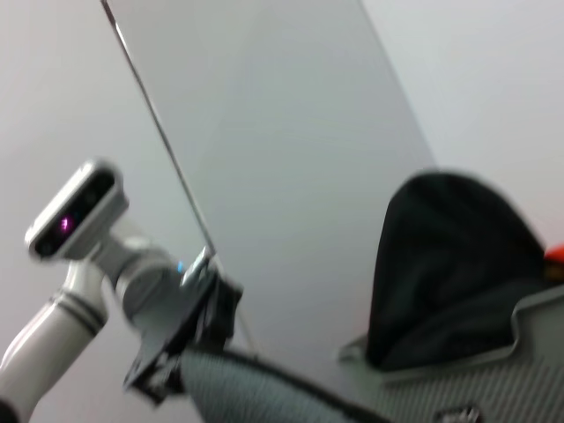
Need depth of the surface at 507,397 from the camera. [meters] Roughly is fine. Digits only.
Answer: 0.50
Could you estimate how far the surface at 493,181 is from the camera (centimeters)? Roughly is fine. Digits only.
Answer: 83
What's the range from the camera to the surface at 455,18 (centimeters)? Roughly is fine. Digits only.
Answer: 75
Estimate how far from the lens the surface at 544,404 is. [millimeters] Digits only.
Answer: 480
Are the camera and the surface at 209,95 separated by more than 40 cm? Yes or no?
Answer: yes
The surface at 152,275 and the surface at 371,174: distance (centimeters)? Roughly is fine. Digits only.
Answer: 47
